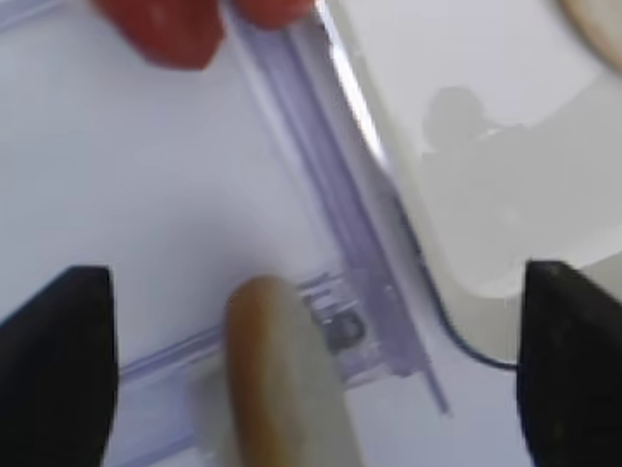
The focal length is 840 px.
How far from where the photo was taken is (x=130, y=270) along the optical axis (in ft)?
0.83

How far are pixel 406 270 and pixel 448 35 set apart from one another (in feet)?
0.24

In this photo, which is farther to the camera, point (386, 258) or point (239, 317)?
point (386, 258)

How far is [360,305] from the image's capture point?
0.881ft

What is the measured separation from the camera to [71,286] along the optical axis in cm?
11.0

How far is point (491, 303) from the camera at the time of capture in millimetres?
272

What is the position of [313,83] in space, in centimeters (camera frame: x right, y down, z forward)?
(0.1, -4.2, 23.6)

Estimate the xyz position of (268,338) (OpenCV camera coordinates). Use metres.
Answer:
(-0.010, 0.024, 0.198)

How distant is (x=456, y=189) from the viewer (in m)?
0.26

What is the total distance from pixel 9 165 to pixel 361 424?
139mm

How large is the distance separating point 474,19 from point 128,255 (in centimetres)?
12.1

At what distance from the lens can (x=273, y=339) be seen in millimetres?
198

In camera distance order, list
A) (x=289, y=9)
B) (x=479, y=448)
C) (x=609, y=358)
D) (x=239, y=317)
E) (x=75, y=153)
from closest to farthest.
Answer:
(x=609, y=358) < (x=289, y=9) < (x=239, y=317) < (x=75, y=153) < (x=479, y=448)

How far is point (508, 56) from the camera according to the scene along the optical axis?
0.795 feet

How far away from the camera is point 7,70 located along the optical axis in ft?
0.73

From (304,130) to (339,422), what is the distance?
0.08 metres

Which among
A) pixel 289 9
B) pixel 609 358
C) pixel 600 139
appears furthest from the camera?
pixel 600 139

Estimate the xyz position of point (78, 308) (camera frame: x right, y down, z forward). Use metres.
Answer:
(-0.028, 0.009, 0.105)

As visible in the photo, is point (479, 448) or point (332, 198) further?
point (479, 448)

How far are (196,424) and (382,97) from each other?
11.9 centimetres

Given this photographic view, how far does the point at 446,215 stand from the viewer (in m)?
0.26

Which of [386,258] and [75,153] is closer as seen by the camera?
[75,153]

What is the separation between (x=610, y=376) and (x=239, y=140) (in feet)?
0.54
